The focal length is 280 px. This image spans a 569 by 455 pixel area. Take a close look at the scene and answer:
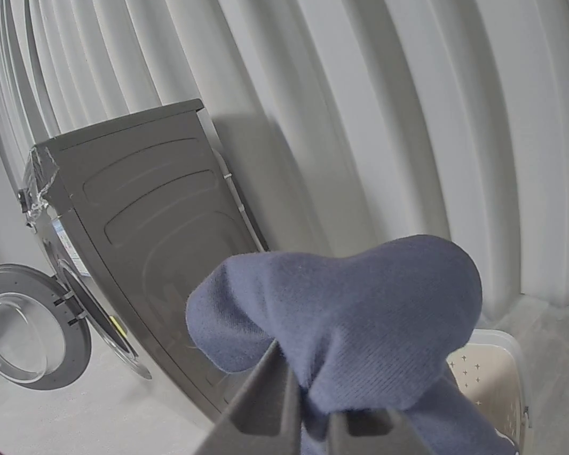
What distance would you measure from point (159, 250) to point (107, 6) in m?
1.033

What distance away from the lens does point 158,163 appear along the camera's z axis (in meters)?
0.552

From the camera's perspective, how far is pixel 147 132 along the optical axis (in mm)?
531

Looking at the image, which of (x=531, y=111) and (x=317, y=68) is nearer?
(x=531, y=111)

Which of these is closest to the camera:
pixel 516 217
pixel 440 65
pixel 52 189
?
pixel 52 189

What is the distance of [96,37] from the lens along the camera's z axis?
90.1 centimetres

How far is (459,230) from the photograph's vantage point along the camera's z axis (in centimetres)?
65.5

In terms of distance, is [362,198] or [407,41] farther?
[362,198]

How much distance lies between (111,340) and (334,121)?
91.9 centimetres

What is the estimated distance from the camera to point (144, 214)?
1.713ft

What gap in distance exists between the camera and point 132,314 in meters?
0.482

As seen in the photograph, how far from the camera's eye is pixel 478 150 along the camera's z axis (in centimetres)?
49.2

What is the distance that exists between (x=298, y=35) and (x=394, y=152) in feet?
1.269

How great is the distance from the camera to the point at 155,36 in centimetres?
74.6

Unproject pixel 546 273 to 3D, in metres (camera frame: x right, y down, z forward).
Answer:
(0.696, 0.154, 0.563)

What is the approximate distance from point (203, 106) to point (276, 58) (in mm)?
223

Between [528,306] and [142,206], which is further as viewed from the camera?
[528,306]

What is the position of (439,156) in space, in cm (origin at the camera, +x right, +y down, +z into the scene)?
(37.8, -16.7, 59.8)

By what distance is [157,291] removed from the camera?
52.8 centimetres

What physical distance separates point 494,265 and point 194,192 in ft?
2.517

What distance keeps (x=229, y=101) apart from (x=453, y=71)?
58.8cm

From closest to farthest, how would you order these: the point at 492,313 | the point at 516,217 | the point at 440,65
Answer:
the point at 440,65 → the point at 516,217 → the point at 492,313

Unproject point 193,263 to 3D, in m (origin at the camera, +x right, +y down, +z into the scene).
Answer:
(-0.198, 0.082, 0.602)
